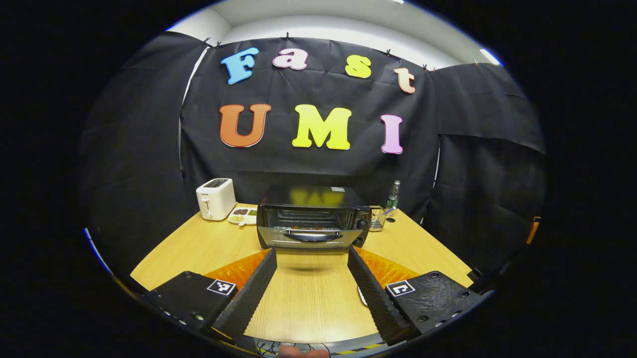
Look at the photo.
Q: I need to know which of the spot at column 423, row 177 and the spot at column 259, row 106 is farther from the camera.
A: the spot at column 423, row 177
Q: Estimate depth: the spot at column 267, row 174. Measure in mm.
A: 851 millimeters
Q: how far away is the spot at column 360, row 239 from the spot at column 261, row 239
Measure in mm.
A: 293 millimeters
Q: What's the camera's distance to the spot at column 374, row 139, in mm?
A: 875 millimeters
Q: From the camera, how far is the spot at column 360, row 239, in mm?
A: 437 millimeters
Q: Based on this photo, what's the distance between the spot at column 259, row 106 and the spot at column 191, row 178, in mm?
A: 631 millimeters
